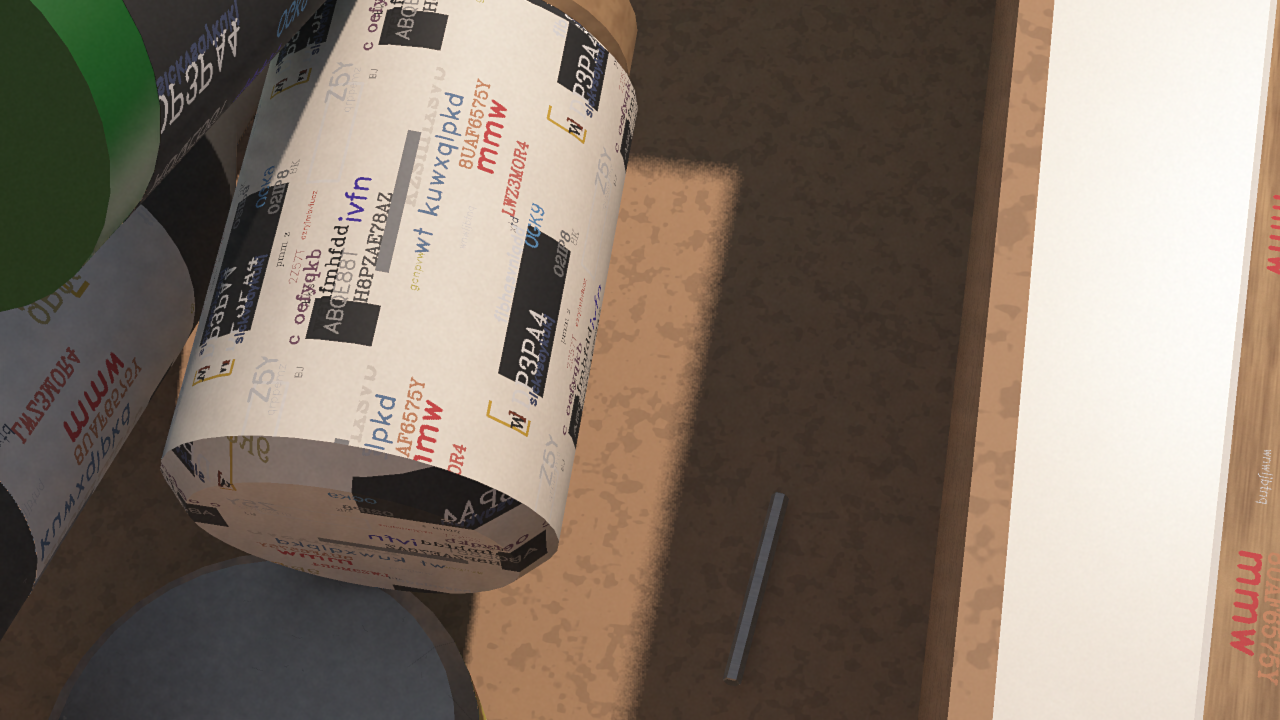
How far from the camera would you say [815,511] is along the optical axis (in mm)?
399

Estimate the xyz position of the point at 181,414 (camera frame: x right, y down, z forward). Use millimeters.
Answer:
(-80, 9, 316)

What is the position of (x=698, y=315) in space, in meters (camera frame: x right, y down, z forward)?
(0.014, -0.010, 0.429)

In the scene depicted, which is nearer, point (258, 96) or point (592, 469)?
point (592, 469)

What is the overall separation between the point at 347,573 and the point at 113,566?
0.081 metres

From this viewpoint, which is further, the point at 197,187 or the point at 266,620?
the point at 197,187

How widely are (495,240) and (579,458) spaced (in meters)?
0.103

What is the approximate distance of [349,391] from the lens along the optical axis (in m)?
0.300

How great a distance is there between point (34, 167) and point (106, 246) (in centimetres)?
12.3

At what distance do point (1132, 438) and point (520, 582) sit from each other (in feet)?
0.459

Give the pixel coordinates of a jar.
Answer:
[411, 292]

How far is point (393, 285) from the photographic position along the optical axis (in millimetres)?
308

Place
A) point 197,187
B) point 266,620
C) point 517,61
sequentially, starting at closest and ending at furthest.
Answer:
point 517,61, point 266,620, point 197,187

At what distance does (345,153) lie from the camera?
1.045ft

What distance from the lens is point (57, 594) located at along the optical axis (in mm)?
400

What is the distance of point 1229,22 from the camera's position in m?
0.471

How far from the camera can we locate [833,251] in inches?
17.17

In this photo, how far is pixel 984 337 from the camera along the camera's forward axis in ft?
0.745
